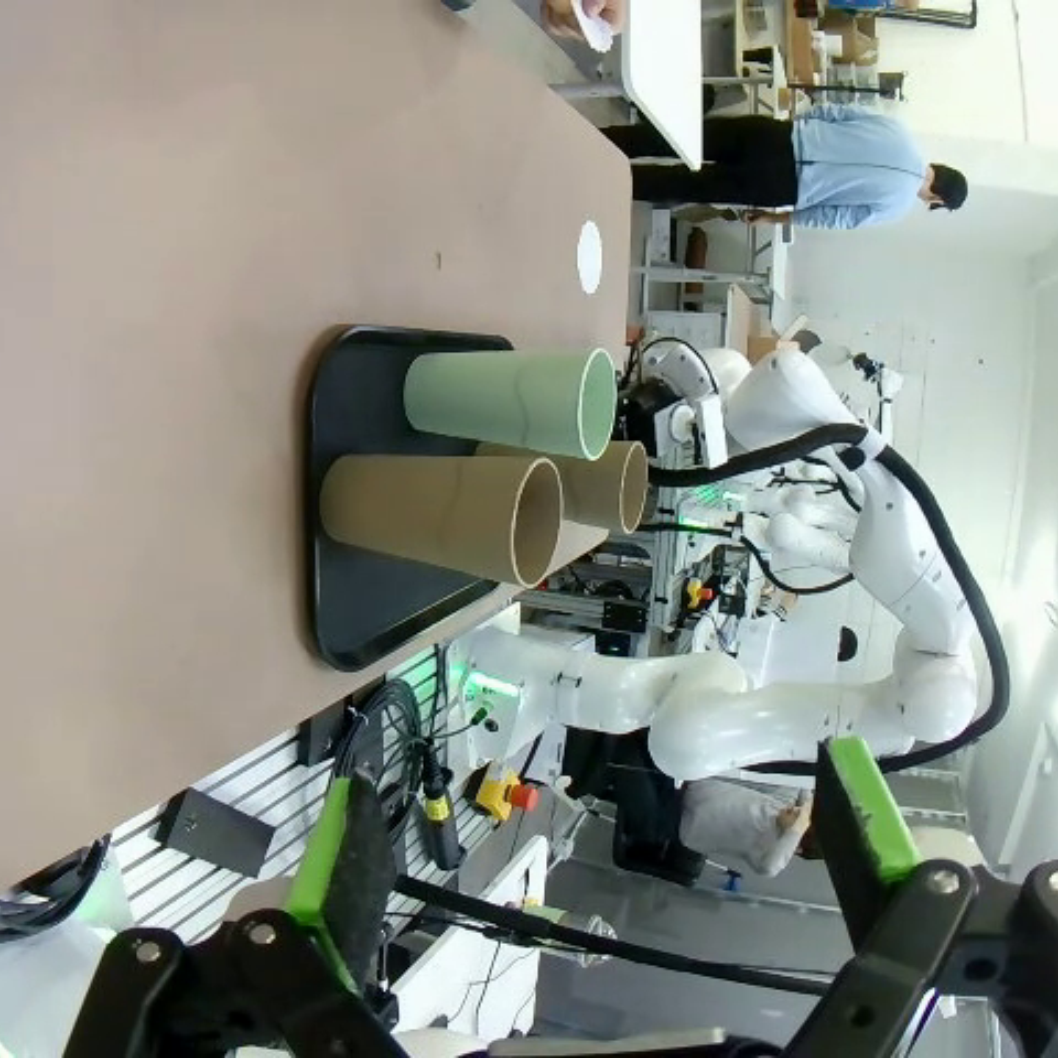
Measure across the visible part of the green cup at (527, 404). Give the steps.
Actual span ≈ 17.2 cm
Opposite edges: (404, 404), (613, 404)
Span in the image = 613 - 404 = 209 px
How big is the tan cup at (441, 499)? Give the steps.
Actual span ≈ 16.9 cm
Opposite edges: (330, 472), (559, 528)
Span in the image = sqrt((559 - 330)^2 + (528 - 472)^2) = 236 px
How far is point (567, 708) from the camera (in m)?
1.099
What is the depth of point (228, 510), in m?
0.474
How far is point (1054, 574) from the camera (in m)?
3.980
